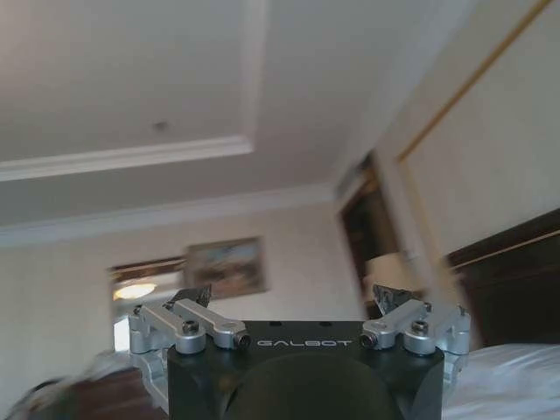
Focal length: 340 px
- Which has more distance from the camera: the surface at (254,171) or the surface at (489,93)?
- The surface at (254,171)
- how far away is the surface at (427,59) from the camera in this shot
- 2.14 m
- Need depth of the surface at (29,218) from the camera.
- 3.42 m
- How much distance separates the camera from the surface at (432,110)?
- 2.14 m
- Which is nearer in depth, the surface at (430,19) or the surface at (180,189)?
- The surface at (430,19)
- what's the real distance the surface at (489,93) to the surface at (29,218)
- 4.00 m
